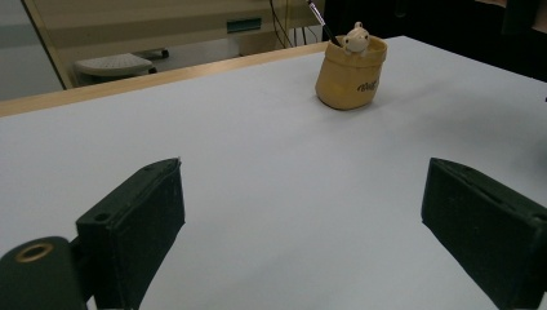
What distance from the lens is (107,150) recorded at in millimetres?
290

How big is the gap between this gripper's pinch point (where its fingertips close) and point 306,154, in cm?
18.7

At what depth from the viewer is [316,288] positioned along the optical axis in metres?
0.187

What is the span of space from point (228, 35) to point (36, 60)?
0.880 meters

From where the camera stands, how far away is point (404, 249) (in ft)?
0.699

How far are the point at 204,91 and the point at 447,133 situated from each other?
0.326 m

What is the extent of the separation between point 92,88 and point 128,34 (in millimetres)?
1037

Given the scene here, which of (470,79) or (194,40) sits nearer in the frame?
(470,79)

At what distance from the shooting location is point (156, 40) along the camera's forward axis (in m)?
1.374

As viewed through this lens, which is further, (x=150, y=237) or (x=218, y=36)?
(x=218, y=36)

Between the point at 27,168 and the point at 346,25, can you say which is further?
the point at 346,25

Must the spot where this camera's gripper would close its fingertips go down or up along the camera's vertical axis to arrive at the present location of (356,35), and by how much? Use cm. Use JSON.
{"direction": "up", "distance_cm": 14.1}

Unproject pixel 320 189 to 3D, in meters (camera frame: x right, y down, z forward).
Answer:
(0.043, 0.031, 0.260)

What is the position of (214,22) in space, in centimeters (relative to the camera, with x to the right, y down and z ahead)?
(-31.6, -70.6, 148.5)

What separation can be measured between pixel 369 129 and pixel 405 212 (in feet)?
0.420

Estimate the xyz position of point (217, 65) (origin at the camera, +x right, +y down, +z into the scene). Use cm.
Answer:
(-10.7, -16.9, 52.7)

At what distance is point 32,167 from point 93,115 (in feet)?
0.315

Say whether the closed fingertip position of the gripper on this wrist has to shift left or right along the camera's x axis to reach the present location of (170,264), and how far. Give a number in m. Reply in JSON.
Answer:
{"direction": "left", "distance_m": 0.082}

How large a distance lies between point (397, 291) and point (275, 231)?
95 mm

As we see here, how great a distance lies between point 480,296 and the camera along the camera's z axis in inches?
7.37

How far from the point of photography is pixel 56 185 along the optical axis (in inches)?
9.84

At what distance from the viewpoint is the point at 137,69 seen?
1.740 m

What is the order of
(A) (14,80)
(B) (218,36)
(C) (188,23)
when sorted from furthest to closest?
(B) (218,36), (C) (188,23), (A) (14,80)

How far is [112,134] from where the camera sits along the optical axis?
312 mm

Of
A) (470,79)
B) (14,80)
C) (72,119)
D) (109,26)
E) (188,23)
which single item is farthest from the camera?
(188,23)

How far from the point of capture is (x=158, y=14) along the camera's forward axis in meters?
1.315

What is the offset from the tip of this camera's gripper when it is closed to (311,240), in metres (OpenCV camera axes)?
(0.019, 0.059, 0.102)
